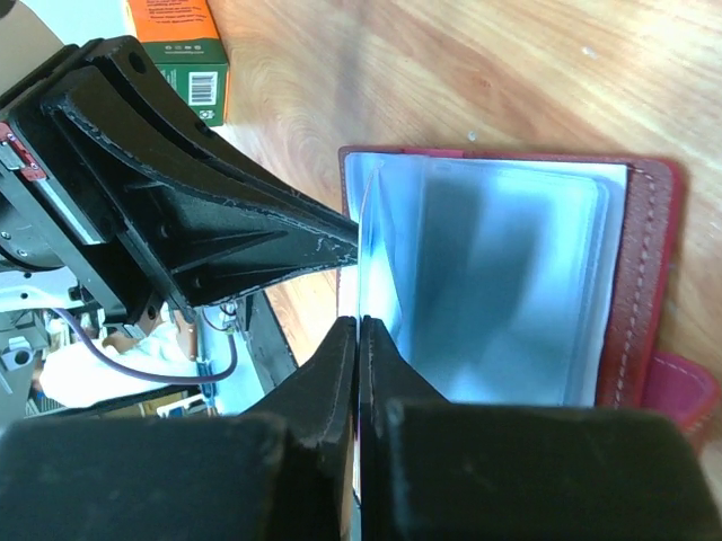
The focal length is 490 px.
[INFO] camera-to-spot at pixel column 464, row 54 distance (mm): 144
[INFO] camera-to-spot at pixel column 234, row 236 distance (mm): 194
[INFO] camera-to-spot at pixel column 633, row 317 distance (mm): 109
